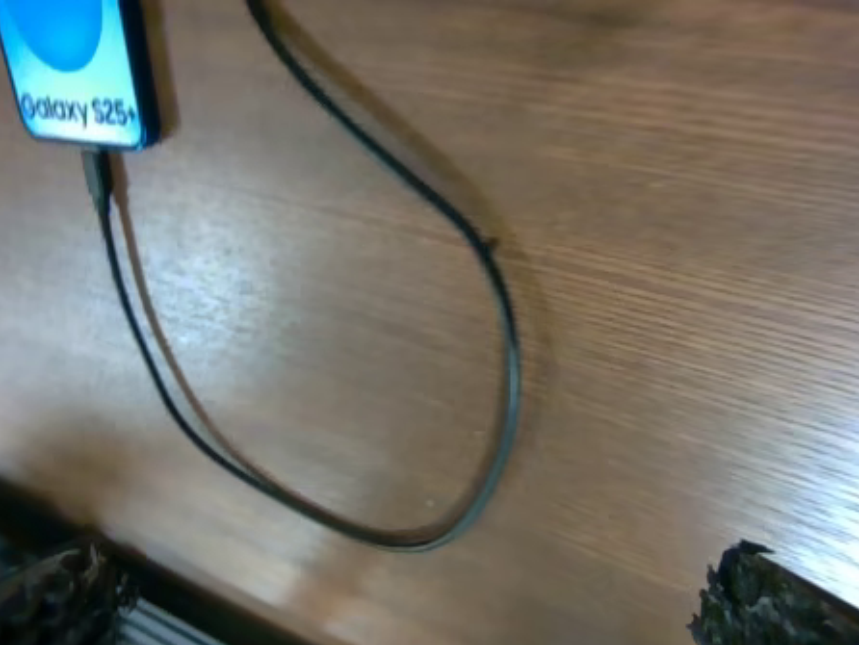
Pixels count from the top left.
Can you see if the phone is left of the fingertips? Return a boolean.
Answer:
true
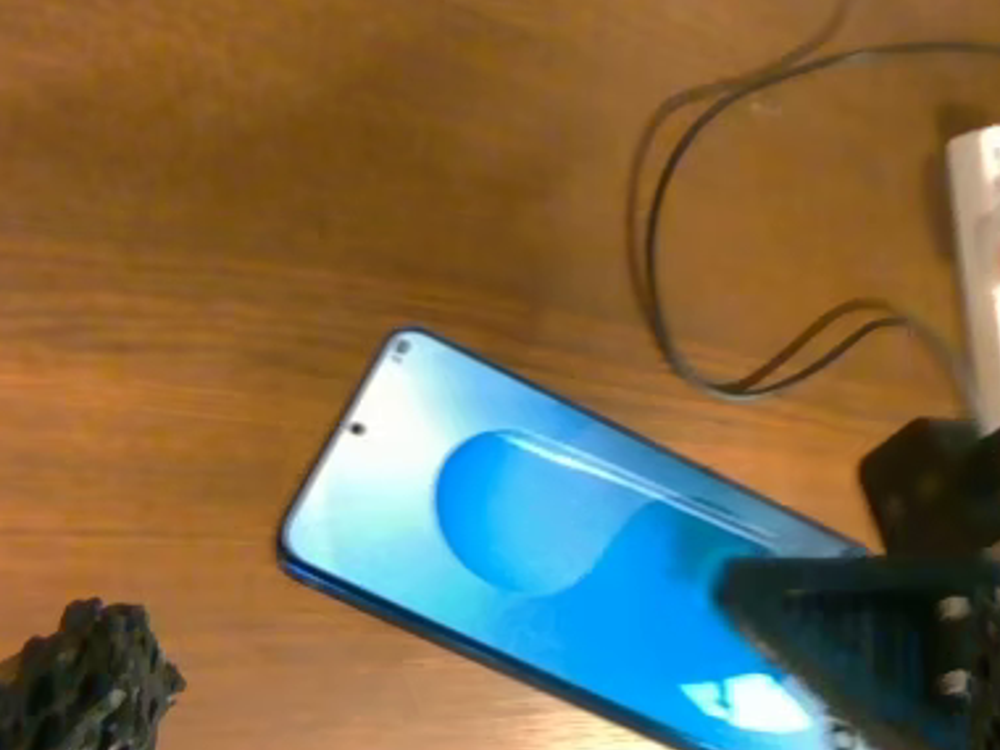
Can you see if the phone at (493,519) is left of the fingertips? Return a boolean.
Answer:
true
